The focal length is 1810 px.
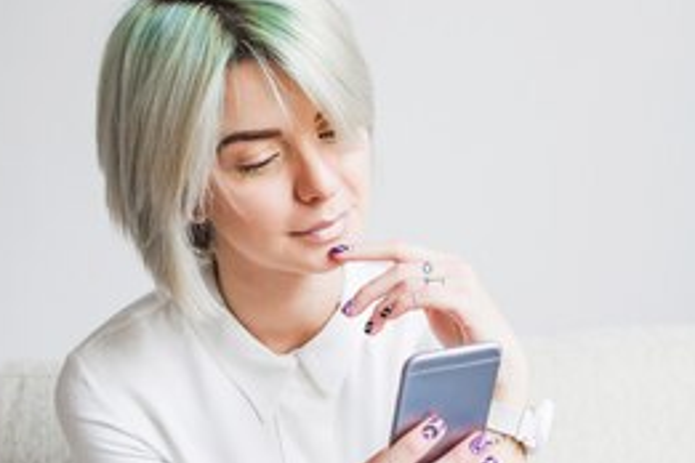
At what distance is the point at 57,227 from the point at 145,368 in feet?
4.50

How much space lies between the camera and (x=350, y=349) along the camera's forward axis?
5.62 ft

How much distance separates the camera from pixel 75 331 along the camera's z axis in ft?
9.76

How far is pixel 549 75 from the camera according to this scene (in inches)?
110

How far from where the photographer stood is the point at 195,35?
154cm

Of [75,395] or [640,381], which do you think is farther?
[640,381]

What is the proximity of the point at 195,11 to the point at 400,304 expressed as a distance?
310 mm

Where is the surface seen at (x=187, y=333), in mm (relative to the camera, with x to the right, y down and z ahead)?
(-148, 95, 1678)

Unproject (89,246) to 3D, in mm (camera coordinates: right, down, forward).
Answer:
(-420, 24, 2960)

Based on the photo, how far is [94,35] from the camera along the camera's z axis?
296cm

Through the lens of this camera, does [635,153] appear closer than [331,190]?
No

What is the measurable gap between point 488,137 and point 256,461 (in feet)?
4.13

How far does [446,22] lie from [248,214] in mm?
1322

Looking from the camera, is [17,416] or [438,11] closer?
[17,416]

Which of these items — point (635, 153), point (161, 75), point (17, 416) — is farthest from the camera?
point (635, 153)

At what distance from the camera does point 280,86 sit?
1.54 meters

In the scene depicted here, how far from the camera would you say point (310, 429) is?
1684 millimetres

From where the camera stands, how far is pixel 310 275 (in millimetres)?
1670

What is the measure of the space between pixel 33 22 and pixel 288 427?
1486mm

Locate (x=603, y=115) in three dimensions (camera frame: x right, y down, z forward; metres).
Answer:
(0.39, -0.18, 2.80)

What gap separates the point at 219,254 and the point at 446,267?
8.2 inches

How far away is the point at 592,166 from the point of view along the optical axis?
2801mm

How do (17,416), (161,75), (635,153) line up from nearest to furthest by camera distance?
1. (161,75)
2. (17,416)
3. (635,153)
